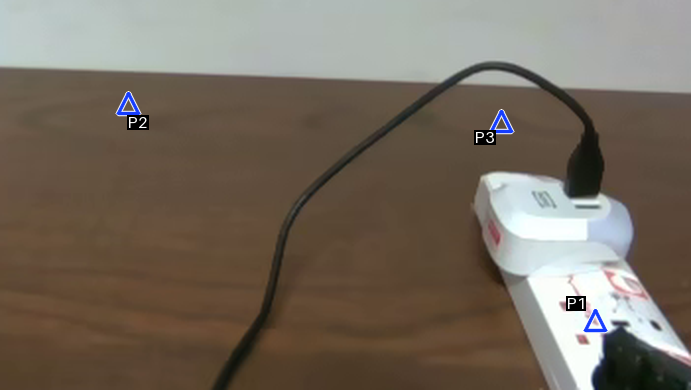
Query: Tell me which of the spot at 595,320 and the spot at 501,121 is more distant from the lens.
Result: My answer is the spot at 501,121.
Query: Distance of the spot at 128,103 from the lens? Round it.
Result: It's roughly 54 centimetres from the lens.
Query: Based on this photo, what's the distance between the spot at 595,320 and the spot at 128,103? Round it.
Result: Approximately 40 centimetres.
